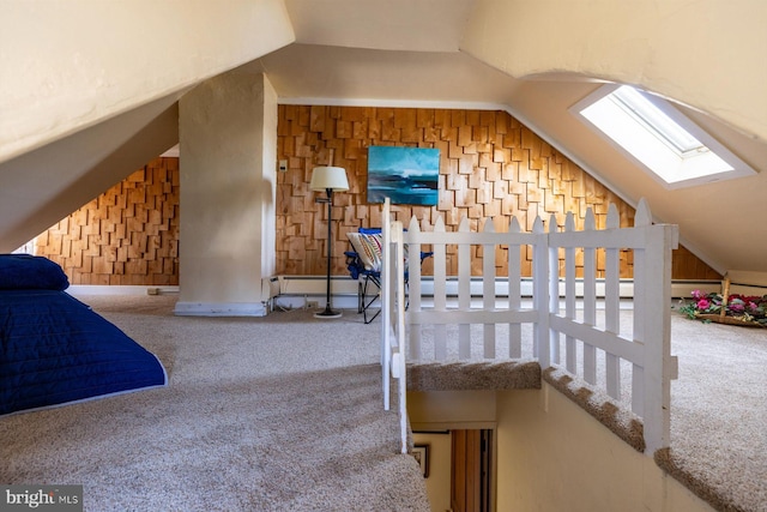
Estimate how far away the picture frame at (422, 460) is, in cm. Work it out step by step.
Edge pixels: (423, 443), (424, 477)
Real size ≈ 37.0 cm
Size in the image = √((424 − 423)² + (477 − 443)²) = 34 px
Focal length ≈ 380 px
Depth = focal length × real size ÷ size in the image = 380 × 37.0 ÷ 34 = 413.5 cm
